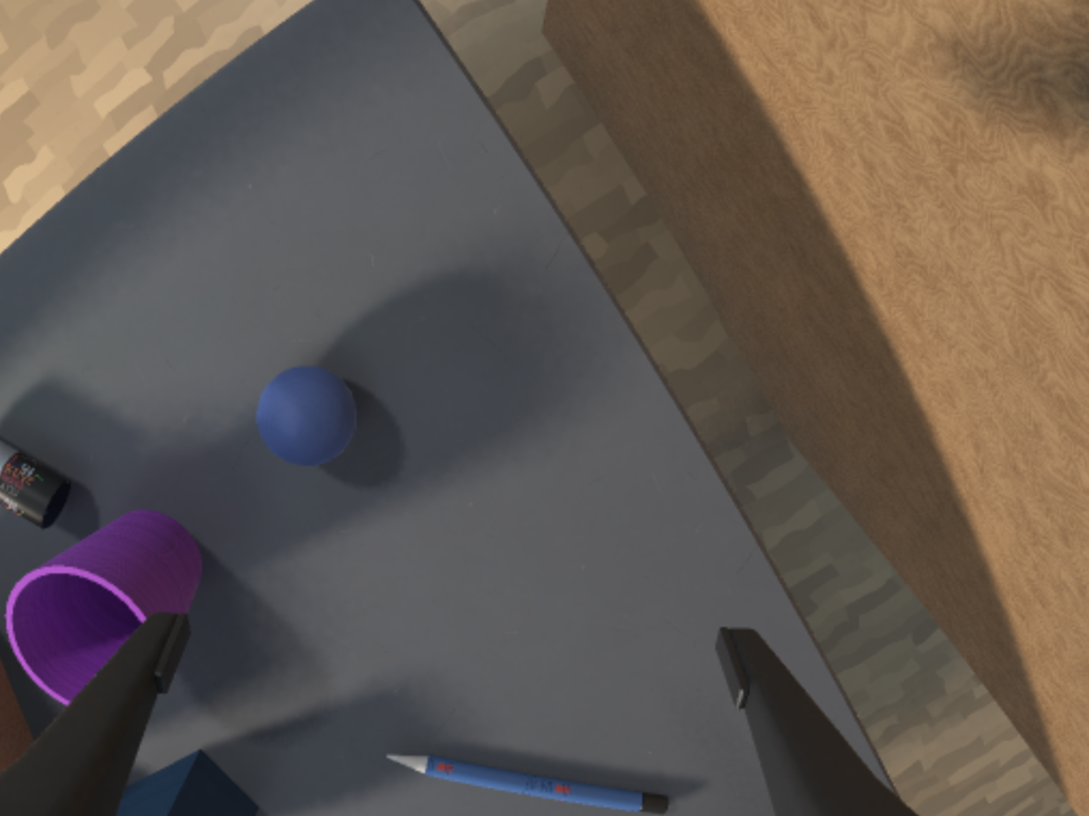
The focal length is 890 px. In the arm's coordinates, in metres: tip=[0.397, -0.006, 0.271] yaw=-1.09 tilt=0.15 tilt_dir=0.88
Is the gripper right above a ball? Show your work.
Ball: at (306, 415)
Going straight down, the gripper lands at: (489, 373)
Gap right in the image ≈ -0.067 m
Gap up in the image ≈ -0.009 m
Image right, in the arm's axes = (cos(yaw), sin(yaw)) = (cos(-1.09), sin(-1.09)) = (0.462, -0.887)
Image up, in the arm's axes = (-sin(yaw), cos(yaw)) = (0.887, 0.462)
Move = gap right × image right + gap up × image up = -0.067 × (0.462, -0.887) + (-0.009) × (0.887, 0.462) = (-0.039, 0.055) m
New position = tip + move = (0.397, -0.006) + (-0.039, 0.055) = (0.358, 0.049) m
Distance to move = √((-0.039)² + 0.055²) = 0.067 m
Lined up (within 0.02 m)? 0.067 ≥ 0.02, so no
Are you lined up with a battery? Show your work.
Battery: at (13, 479)
Going straight down, the gripper lands at: (489, 373)
Gap right in the image ≈ -0.209 m
Gap up in the image ≈ -0.052 m
Image right, in the arm's axes = (cos(yaw), sin(yaw)) = (cos(-1.09), sin(-1.09)) = (0.462, -0.887)
Image up, in the arm's axes = (-sin(yaw), cos(yaw)) = (0.887, 0.462)
Move = gap right × image right + gap up × image up = -0.209 × (0.462, -0.887) + (-0.052) × (0.887, 0.462) = (-0.143, 0.161) m
New position = tip + move = (0.397, -0.006) + (-0.143, 0.161) = (0.254, 0.155) m
Distance to move = √((-0.143)² + 0.161²) = 0.215 m
Lined up (within 0.02 m)? 0.215 ≥ 0.02, so no
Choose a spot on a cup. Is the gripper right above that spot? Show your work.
Cup: at (86, 615)
Going straight down, the gripper lands at: (489, 373)
Gap right in the image ≈ -0.174 m
Gap up in the image ≈ -0.110 m
Image right, in the arm's axes = (cos(yaw), sin(yaw)) = (cos(-1.09), sin(-1.09)) = (0.462, -0.887)
Image up, in the arm's axes = (-sin(yaw), cos(yaw)) = (0.887, 0.462)
Move = gap right × image right + gap up × image up = -0.174 × (0.462, -0.887) + (-0.110) × (0.887, 0.462) = (-0.178, 0.104) m
New position = tip + move = (0.397, -0.006) + (-0.178, 0.104) = (0.219, 0.098) m
Distance to move = √((-0.178)² + 0.104²) = 0.206 m
Lined up (within 0.02 m)? 0.206 ≥ 0.02, so no
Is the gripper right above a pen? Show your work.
Pen: at (535, 784)
Going straight down, the gripper lands at: (489, 373)
Gap right in the image ≈ 0.032 m
Gap up in the image ≈ -0.205 m
Image right, in the arm's axes = (cos(yaw), sin(yaw)) = (cos(-1.09), sin(-1.09)) = (0.462, -0.887)
Image up, in the arm's axes = (-sin(yaw), cos(yaw)) = (0.887, 0.462)
Move = gap right × image right + gap up × image up = 0.032 × (0.462, -0.887) + (-0.205) × (0.887, 0.462) = (-0.167, -0.123) m
New position = tip + move = (0.397, -0.006) + (-0.167, -0.123) = (0.230, -0.129) m
Distance to move = √((-0.167)² + (-0.123)²) = 0.207 m
Lined up (within 0.02 m)? 0.207 ≥ 0.02, so no
